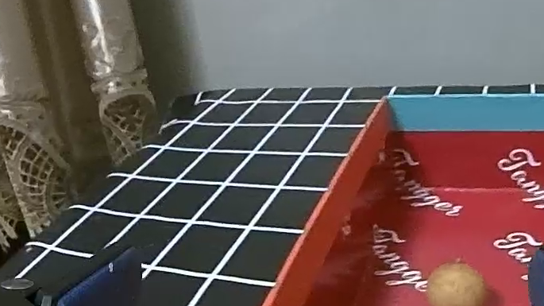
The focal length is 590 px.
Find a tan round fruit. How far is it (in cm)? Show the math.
Location: (454, 290)
Edges: (426, 291), (487, 291)
Size in pixels = 487 - 426 = 61 px
Physical size: about 2.4 cm
Depth = focal length * physical size / size in pixels = 590 * 2.4 / 61 = 23.2 cm
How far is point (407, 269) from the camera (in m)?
0.266
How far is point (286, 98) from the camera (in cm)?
50.7
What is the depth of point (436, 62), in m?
0.529
